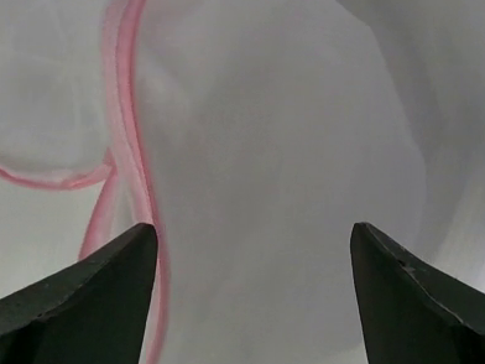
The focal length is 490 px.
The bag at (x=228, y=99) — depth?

The bag at (x=228, y=99) lies at roughly 25.2 centimeters from the camera.

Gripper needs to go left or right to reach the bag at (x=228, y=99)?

In this image, the bag at (x=228, y=99) sits on the gripper's left.

